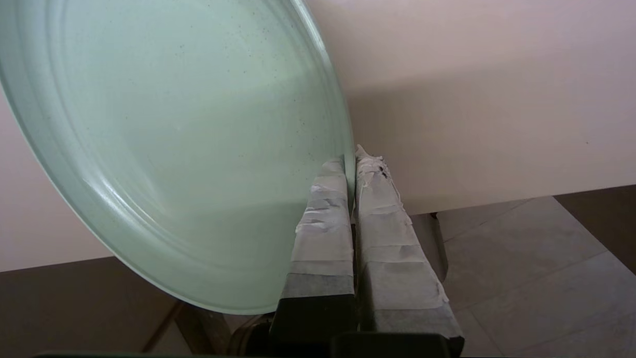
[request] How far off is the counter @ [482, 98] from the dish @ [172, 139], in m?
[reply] 0.176 meters
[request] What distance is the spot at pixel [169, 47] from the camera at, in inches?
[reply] 6.5 inches
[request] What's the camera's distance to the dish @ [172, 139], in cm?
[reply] 19.3 centimeters
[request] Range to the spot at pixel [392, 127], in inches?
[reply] 7.9 inches
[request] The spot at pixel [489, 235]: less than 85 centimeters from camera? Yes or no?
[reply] No
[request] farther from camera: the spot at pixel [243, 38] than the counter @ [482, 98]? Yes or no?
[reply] No
